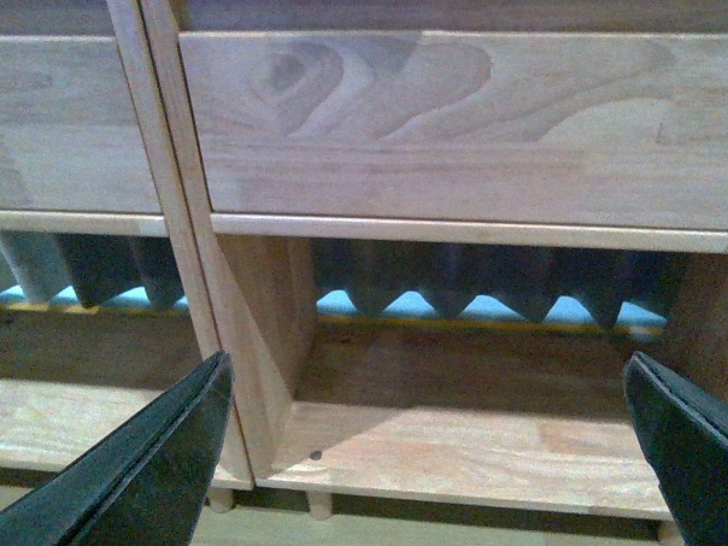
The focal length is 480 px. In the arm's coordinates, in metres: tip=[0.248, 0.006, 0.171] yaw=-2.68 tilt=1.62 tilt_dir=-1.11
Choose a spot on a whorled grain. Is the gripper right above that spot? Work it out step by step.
Whorled grain: at (363, 76)
Where the gripper would land: below the image
Error right in the image ≈ -0.023 m
Error up in the image ≈ 0.254 m
Image right, in the arm's axes = (cos(yaw), sin(yaw)) = (cos(-2.68), sin(-2.68)) = (-0.895, -0.445)
Image up, in the arm's axes = (-sin(yaw), cos(yaw)) = (0.445, -0.895)
Move = error right * image right + error up * image up = -0.023 * (-0.895, -0.445) + 0.254 * (0.445, -0.895) = (0.134, -0.217) m
Goal = tip + move = (0.248, 0.006) + (0.134, -0.217) = (0.382, -0.211) m
Length of the move = sqrt(0.134^2 + (-0.217)^2) = 0.255 m
Lined up (within 0.02 m)? 0.255 >= 0.02, so no
